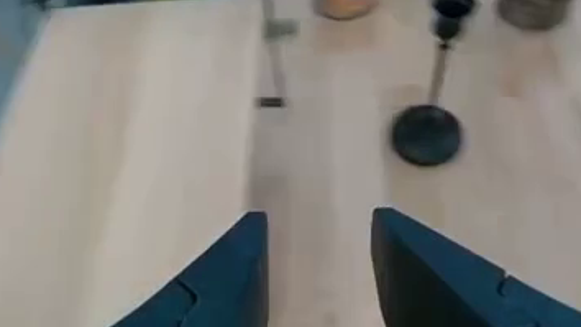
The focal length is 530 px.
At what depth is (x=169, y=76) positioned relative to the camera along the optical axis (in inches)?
15.77

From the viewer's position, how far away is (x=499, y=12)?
60.2 cm

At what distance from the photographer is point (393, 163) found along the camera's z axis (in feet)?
1.68

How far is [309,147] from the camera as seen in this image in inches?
20.93

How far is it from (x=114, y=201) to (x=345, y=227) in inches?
8.52

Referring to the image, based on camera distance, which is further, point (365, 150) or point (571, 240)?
point (365, 150)

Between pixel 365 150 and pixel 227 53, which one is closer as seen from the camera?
pixel 227 53

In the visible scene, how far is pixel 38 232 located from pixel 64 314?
62mm

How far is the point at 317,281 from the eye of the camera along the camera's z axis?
45.8 centimetres

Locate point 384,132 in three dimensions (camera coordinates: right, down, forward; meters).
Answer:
(0.093, -0.031, 0.533)

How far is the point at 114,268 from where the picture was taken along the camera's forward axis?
319 millimetres

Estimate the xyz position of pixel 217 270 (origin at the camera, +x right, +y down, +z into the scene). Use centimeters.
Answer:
(-1.1, 1.5, 7.8)

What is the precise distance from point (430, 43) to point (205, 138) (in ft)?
1.08

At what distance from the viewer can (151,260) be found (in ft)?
1.05

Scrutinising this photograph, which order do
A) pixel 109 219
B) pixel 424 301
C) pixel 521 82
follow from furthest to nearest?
pixel 521 82 > pixel 109 219 > pixel 424 301

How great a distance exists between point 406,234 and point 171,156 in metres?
0.29

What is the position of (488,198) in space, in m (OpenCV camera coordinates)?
(0.175, 0.030, 0.484)

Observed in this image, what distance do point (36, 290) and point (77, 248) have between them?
0.108ft

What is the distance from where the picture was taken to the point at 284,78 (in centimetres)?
58.3

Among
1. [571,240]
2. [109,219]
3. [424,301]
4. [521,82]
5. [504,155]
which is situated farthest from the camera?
[521,82]

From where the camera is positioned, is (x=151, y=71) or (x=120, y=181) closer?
(x=120, y=181)

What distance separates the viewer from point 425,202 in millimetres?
488

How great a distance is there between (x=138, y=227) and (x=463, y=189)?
0.975 ft
